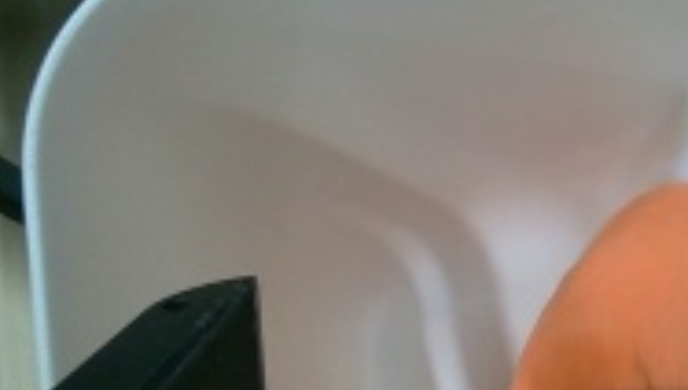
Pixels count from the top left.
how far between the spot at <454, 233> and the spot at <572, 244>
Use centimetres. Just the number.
3.9
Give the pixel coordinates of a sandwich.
no sandwich in view
